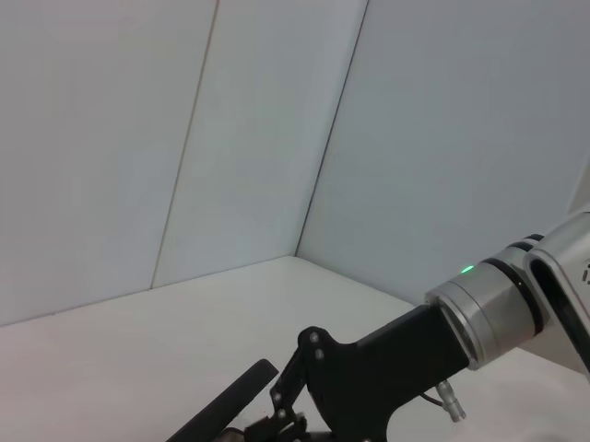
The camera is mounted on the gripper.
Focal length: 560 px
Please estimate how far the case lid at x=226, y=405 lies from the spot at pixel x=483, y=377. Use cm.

48.1

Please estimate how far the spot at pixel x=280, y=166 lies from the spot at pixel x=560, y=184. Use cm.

40.8

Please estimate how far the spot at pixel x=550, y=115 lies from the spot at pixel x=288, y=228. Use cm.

43.7

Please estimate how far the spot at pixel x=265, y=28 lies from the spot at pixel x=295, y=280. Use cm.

37.9

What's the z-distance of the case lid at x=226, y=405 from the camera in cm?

32.6

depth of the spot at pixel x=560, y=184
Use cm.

82.2

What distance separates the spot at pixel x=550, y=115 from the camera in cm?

81.7

